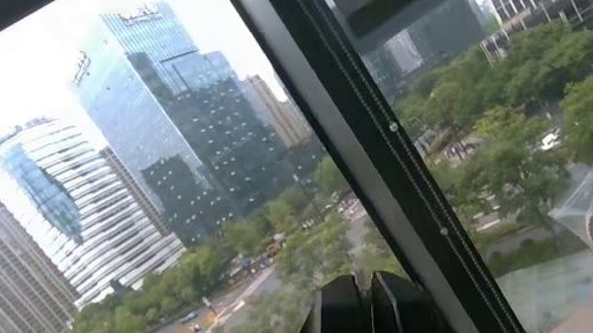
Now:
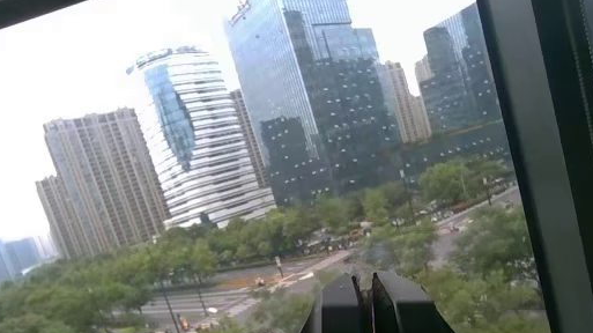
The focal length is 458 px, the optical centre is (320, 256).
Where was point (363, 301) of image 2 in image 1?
on the gripper
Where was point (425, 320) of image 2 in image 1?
on the gripper
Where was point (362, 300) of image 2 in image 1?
on the gripper
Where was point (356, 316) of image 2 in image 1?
on the gripper
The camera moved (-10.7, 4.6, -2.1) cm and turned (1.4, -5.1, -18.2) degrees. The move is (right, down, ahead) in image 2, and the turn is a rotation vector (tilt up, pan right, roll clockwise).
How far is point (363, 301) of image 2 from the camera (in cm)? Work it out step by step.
In image 1: it moves with the camera, so can't triangulate
Depth by eye ~ 8.5 cm
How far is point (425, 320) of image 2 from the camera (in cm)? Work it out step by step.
In image 1: it moves with the camera, so can't triangulate
Depth by eye ~ 7.5 cm
